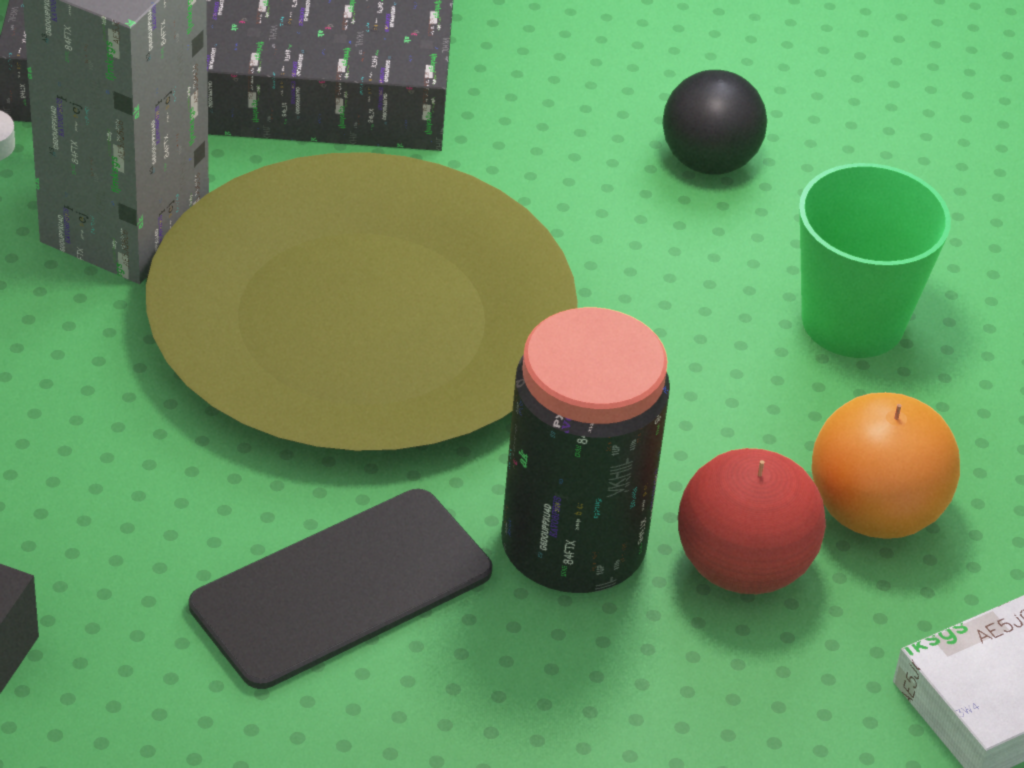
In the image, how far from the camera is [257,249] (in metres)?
1.78

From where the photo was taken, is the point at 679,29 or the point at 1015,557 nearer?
the point at 1015,557

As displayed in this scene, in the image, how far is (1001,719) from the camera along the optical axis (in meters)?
1.53

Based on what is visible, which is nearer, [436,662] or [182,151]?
[436,662]

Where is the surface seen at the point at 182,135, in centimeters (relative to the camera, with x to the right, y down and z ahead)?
(-19.7, -14.8, 173.2)

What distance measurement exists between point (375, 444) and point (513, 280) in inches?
6.80

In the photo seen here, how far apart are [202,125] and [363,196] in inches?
4.61

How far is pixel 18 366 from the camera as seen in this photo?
170.4cm

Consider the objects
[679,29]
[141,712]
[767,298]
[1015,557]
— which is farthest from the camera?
[679,29]

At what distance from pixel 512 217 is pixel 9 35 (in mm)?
342

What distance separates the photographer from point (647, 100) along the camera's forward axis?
1.91 meters

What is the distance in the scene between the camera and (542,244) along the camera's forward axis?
1776 mm

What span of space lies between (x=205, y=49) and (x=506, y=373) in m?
0.26

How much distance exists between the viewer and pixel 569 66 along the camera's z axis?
6.339ft

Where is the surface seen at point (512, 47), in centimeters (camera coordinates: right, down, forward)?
(0.0, -22.5, 194.3)

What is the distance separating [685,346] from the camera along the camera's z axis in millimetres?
1751

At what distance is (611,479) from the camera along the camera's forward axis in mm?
1537

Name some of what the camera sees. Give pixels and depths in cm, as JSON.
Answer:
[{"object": "jar", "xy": [584, 449], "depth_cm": 151.8}, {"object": "ball", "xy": [714, 121], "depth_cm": 181.6}]
